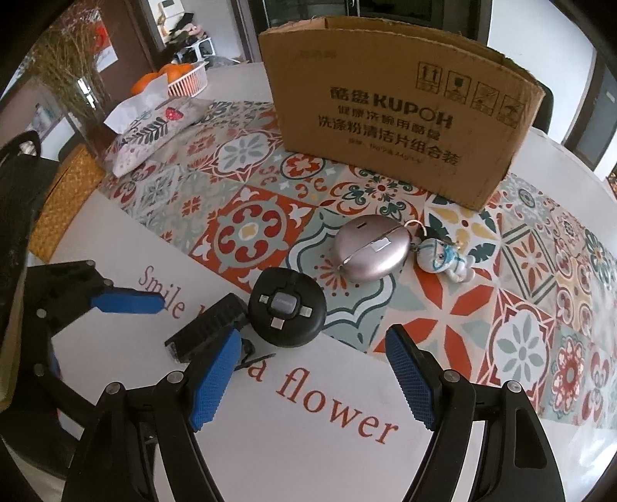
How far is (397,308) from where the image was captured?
16.8cm

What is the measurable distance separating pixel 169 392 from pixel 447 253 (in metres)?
0.18

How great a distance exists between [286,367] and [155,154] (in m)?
0.41

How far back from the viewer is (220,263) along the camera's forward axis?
0.20 m

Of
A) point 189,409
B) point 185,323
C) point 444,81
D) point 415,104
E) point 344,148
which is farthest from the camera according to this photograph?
point 344,148

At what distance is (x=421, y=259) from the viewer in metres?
0.17

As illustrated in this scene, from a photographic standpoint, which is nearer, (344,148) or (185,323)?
(185,323)

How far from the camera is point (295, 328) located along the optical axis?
14.8cm

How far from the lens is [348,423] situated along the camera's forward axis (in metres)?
0.14

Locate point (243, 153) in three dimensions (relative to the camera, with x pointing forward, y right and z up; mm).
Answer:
(272, -88, 144)

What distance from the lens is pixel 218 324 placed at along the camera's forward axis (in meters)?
0.15

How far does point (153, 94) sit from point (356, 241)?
1.464 ft

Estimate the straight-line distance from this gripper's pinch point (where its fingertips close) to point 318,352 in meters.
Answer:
0.04

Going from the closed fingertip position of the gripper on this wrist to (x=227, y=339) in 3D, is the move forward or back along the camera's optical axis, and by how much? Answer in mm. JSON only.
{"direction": "back", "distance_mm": 28}

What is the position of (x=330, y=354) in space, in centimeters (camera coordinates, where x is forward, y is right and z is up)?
(16.0, 1.3, -6.2)

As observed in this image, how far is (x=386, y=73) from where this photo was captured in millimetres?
126

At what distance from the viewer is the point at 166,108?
295 mm

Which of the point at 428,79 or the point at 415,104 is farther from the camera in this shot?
the point at 415,104

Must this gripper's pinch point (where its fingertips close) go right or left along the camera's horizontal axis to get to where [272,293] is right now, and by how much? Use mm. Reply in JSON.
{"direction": "left", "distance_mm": 27}

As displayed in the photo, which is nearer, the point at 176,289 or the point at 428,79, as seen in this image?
the point at 428,79

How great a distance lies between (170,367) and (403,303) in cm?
19.9

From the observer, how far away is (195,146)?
0.30 metres

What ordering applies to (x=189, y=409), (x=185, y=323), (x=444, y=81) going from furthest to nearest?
(x=185, y=323)
(x=444, y=81)
(x=189, y=409)

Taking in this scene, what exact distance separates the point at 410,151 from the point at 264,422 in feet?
0.82

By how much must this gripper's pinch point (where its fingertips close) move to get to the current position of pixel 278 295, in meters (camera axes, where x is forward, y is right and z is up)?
(0.025, -0.023, 0.017)

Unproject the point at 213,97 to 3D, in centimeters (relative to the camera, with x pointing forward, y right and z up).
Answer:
(40.5, -22.4, 38.0)

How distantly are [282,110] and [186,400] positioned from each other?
0.25m
